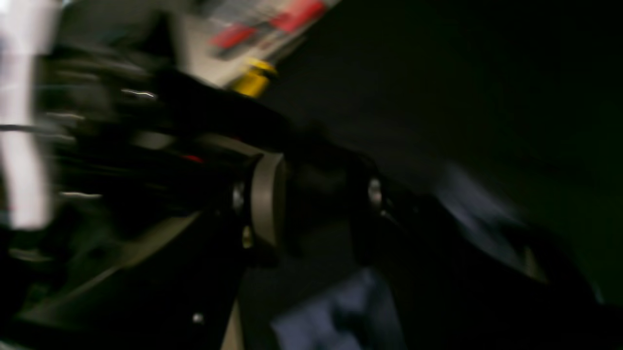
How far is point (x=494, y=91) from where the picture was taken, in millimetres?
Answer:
246 millimetres
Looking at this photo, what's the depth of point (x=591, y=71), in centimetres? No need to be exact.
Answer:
21 centimetres
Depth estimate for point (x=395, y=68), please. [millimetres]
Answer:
319 millimetres
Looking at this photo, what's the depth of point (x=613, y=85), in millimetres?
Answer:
201 millimetres
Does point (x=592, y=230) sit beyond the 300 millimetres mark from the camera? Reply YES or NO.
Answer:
NO
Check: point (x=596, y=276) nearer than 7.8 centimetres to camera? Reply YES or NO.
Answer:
NO
